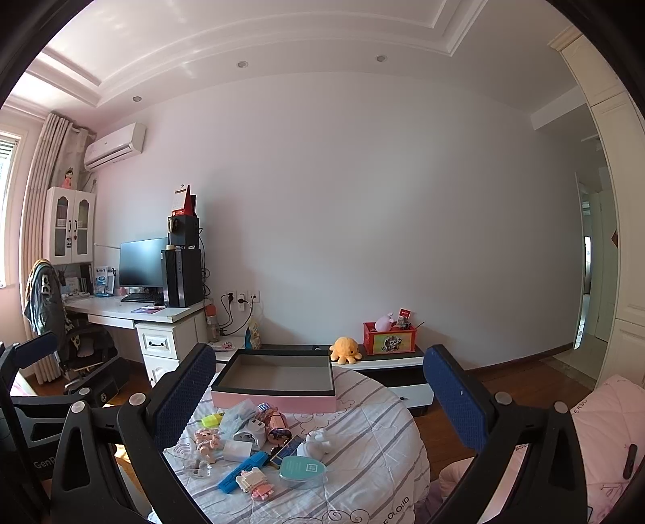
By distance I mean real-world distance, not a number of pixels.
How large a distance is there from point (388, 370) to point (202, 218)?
1654mm

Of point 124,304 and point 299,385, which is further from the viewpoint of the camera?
point 124,304

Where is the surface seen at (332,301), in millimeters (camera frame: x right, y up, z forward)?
(105, -174, 1715)

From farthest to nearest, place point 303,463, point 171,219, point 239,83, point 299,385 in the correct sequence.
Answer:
point 239,83 > point 171,219 > point 299,385 > point 303,463

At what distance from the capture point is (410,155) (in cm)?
163.8

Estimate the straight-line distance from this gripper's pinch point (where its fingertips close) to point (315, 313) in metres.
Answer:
1.608

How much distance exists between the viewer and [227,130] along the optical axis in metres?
1.640

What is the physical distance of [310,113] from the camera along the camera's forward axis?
5.326 ft

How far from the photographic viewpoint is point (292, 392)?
1.592 feet

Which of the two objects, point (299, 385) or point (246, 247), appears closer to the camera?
point (299, 385)

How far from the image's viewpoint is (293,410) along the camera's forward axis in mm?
487

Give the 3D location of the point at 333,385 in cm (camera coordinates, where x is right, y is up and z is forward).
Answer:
(3.5, -24.5, 52.2)

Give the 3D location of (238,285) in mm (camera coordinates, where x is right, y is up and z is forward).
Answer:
(-567, -62, 1714)

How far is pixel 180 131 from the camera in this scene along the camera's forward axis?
1.642 metres

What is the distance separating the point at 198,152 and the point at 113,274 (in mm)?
1345

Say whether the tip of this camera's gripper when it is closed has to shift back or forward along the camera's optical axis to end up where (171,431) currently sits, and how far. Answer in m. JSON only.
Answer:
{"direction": "back", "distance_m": 0.066}

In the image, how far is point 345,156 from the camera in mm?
1648

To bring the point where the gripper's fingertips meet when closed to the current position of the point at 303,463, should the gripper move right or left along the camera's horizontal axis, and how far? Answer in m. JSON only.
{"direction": "left", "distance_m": 0.023}

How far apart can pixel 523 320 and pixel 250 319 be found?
2.391m

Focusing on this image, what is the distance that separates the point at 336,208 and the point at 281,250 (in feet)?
1.544

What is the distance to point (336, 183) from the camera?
5.455 feet

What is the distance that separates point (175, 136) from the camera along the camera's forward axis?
164.6 centimetres

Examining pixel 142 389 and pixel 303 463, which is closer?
pixel 303 463

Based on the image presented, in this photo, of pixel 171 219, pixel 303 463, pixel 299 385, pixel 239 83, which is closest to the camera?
pixel 303 463

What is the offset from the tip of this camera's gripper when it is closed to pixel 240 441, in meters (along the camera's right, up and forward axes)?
(-0.138, -0.256, 0.226)

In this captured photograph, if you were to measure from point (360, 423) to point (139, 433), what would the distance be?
494 mm

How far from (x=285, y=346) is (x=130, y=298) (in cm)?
130.3
